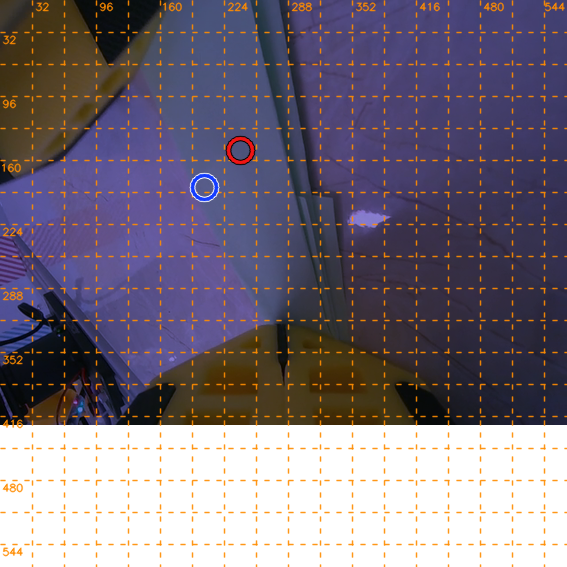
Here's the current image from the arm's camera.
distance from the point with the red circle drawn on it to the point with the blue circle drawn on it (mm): 21
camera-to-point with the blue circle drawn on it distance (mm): 96
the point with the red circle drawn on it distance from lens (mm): 80
